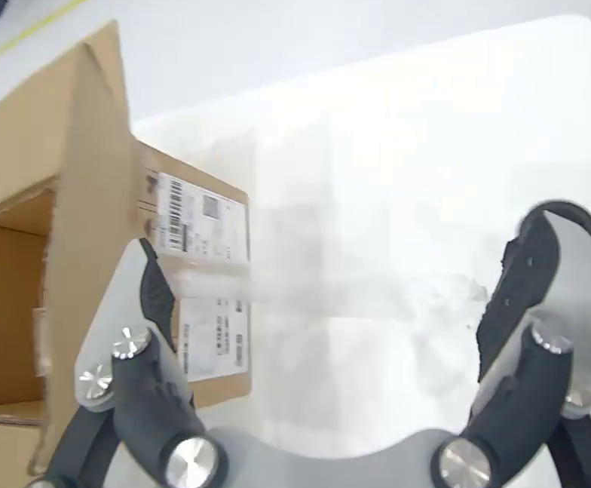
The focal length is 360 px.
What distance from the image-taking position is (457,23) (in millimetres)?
1089

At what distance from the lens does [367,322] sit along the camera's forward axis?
357 mm

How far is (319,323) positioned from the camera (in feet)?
1.264

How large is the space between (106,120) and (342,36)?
135.6 cm

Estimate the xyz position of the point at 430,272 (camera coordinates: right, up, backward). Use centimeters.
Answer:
(12.6, -2.9, -33.1)

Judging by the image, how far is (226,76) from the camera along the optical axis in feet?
5.496

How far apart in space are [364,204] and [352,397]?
193mm

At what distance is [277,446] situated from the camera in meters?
0.384

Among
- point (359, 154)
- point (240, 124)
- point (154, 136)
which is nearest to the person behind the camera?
point (359, 154)

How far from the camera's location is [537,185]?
0.960 feet

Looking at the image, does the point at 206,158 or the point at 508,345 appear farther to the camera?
the point at 206,158

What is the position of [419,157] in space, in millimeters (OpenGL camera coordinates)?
(126, 89, -360)

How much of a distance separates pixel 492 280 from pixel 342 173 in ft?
0.646

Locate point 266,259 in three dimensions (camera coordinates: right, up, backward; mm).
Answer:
(-37, -19, -440)

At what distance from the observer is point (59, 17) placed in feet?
10.206

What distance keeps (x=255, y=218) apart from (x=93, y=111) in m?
0.246

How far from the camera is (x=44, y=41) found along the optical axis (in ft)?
10.270

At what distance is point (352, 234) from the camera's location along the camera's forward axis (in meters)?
0.385

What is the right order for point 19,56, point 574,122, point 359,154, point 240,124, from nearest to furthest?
point 574,122
point 359,154
point 240,124
point 19,56

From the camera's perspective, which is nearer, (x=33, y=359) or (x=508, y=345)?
(x=508, y=345)

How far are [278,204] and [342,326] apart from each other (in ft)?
0.550

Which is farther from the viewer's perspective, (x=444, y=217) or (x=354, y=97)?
(x=354, y=97)

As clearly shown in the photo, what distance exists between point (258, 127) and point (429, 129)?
0.774ft
